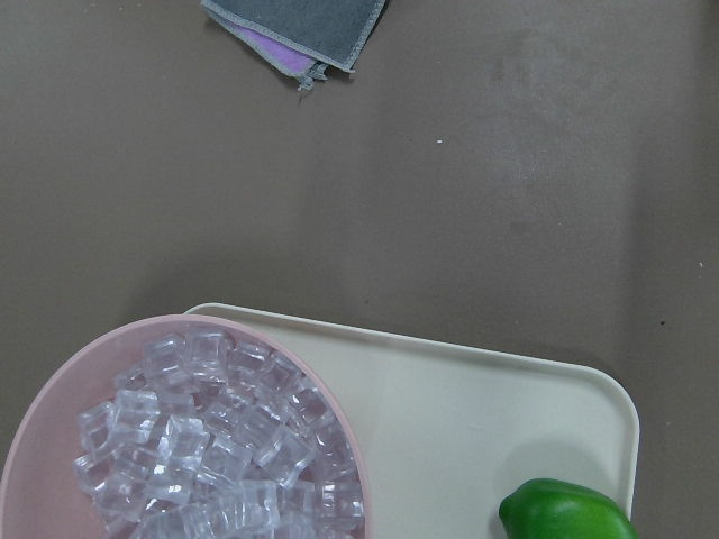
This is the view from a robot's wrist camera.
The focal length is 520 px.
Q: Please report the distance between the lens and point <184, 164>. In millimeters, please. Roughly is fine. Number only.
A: 399
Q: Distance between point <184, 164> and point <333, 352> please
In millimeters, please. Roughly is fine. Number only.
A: 185
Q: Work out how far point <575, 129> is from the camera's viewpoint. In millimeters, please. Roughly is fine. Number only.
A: 350
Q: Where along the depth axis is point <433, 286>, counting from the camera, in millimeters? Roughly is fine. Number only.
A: 351
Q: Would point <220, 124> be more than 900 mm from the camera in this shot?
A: Nope.
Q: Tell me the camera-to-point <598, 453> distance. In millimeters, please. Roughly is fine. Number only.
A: 314
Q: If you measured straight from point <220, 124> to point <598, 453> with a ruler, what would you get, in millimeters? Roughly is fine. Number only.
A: 346
